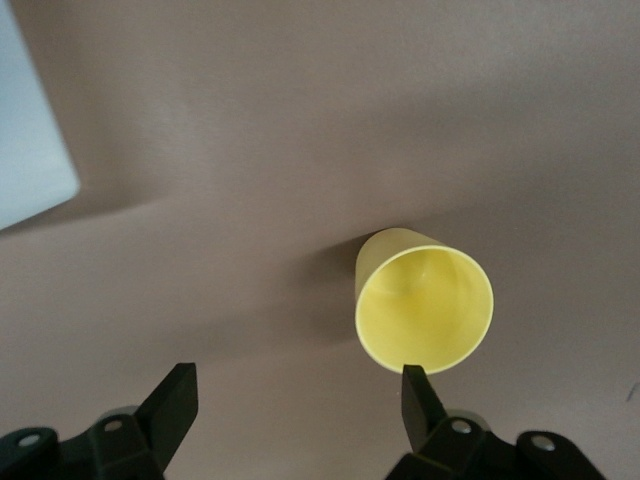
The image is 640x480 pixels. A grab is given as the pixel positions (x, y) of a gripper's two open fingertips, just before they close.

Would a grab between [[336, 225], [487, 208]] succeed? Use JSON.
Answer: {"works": false, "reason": "slips"}

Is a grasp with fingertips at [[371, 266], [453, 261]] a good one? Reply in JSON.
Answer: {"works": false, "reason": "too_narrow"}

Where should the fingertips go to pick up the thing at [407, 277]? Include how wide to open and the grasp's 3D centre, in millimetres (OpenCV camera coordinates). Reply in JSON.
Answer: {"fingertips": [[340, 294], [446, 228]], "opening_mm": 90, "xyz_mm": [50, 13, 281]}

